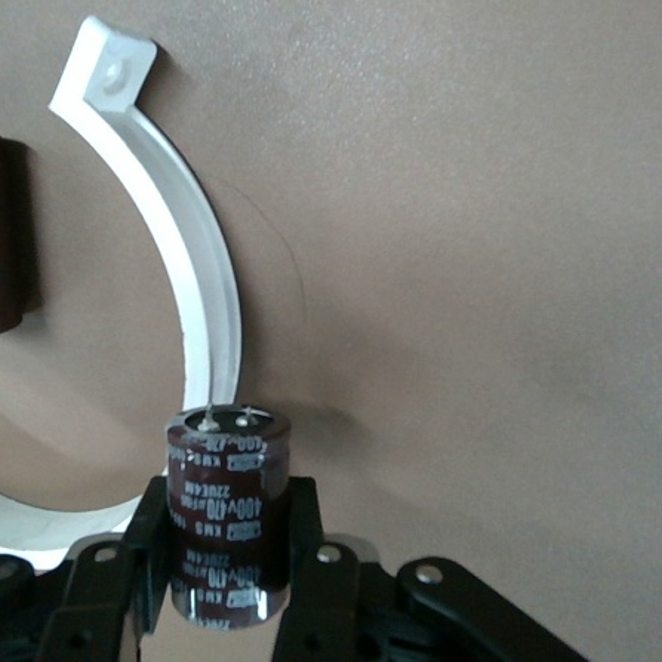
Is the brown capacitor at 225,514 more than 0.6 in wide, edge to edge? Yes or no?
yes

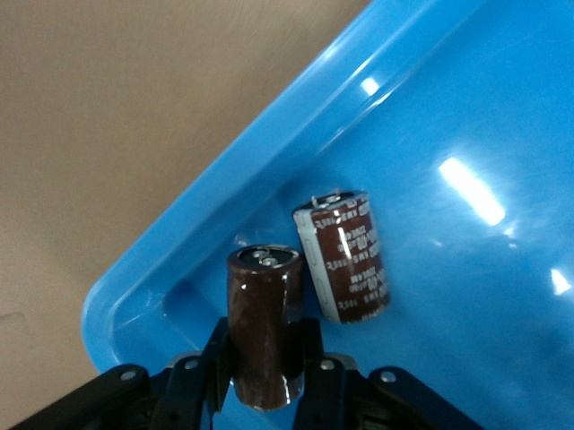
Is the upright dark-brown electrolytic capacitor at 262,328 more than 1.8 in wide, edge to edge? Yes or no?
no

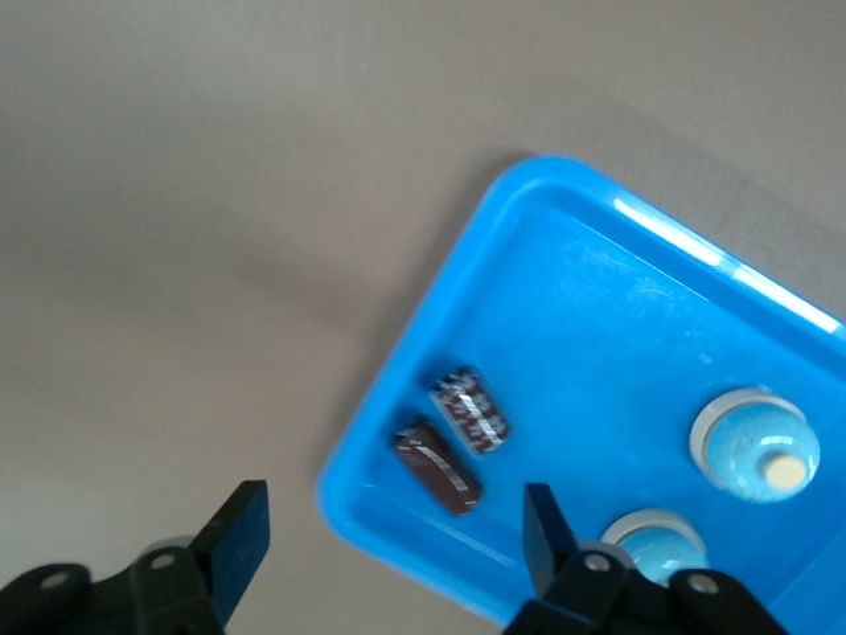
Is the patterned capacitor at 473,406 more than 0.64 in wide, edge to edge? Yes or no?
yes

